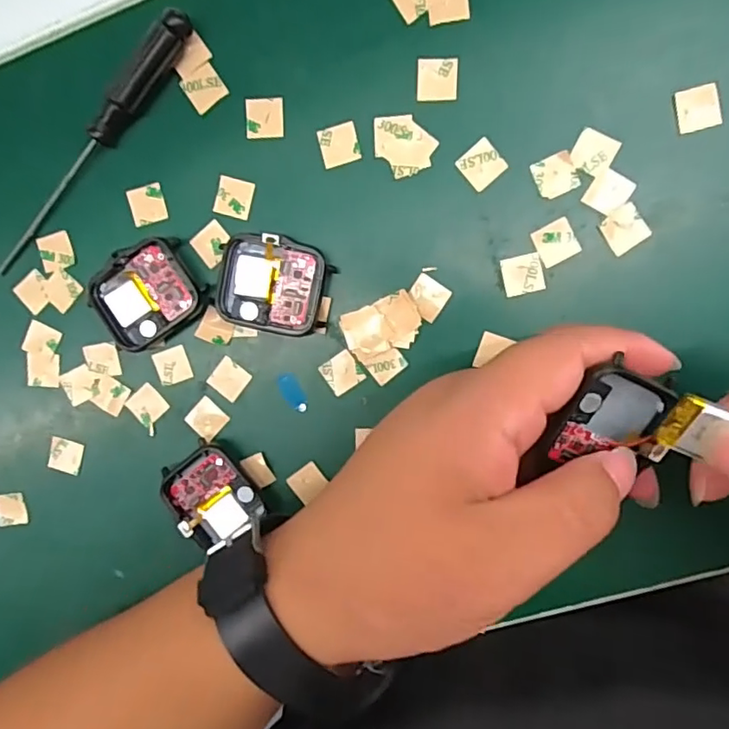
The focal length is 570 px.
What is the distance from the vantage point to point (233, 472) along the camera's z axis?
24.4 centimetres

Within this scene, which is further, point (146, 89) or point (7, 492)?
point (7, 492)

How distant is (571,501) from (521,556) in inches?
0.83

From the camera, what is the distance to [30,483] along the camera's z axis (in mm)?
260

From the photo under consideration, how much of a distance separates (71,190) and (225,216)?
6.9 cm

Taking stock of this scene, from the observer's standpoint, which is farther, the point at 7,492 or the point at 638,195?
the point at 7,492

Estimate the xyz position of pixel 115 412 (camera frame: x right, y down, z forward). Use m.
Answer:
(-0.113, 0.022, 0.251)

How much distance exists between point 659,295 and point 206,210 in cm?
18.8

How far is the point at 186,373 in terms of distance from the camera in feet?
0.817

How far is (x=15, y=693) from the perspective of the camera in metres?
0.221

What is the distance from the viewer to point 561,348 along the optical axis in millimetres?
181

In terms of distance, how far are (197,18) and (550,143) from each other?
150 millimetres

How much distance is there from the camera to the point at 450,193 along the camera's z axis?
0.234m

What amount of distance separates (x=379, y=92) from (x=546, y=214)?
8.3cm

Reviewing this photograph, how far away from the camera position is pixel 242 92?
23.6 cm

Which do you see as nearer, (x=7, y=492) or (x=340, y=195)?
(x=340, y=195)

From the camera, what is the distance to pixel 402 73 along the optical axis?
0.231 metres

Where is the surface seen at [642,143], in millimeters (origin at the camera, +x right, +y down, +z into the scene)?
(107, -84, 227)

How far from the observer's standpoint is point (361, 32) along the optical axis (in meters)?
0.230

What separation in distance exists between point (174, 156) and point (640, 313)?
0.202m

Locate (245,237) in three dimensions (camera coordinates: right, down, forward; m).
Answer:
(-0.050, -0.053, 0.237)
